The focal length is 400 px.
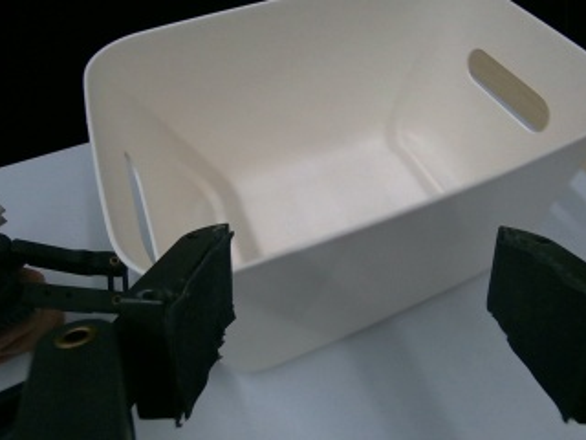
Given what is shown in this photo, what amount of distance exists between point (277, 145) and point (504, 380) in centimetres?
24.5

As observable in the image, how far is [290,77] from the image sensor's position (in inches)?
11.87

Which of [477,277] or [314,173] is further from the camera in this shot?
[314,173]

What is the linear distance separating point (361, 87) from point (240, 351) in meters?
0.230

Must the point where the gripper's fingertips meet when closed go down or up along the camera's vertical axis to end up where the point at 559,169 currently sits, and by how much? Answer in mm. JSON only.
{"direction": "up", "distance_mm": 31}

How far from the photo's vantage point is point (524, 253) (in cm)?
8.3

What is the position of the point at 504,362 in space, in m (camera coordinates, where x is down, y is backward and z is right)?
(0.096, -0.257, 0.142)

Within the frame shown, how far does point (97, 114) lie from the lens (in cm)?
21.2

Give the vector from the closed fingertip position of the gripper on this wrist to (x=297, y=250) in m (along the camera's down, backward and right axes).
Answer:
(0.005, -0.035, -0.015)

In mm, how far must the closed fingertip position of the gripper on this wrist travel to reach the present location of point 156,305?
60

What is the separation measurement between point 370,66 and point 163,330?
30.2 centimetres

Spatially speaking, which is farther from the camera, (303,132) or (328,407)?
(303,132)

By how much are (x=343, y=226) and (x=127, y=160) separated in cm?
16.8

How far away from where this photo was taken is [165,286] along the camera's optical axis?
0.072 meters

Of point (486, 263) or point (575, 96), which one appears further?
point (486, 263)

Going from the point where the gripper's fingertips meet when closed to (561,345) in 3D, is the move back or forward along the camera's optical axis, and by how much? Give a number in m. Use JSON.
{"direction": "back", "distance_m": 0.039}

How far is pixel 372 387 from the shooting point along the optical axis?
25.6cm

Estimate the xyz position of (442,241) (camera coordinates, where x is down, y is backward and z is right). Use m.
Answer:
(0.011, -0.197, 0.076)

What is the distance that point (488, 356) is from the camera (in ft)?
0.854

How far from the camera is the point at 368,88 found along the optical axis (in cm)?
33.5

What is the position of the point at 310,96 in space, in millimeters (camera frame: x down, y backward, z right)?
(-99, -319, 14)

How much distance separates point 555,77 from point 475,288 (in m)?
0.152

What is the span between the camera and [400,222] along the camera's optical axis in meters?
0.161

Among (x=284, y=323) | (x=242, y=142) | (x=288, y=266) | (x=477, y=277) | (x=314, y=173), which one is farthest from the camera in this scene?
(x=314, y=173)

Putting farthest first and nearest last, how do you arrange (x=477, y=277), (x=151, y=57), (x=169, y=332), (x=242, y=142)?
(x=242, y=142) > (x=477, y=277) > (x=151, y=57) > (x=169, y=332)

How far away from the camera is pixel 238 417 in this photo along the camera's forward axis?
0.253 meters

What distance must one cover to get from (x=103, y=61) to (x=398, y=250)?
0.195 meters
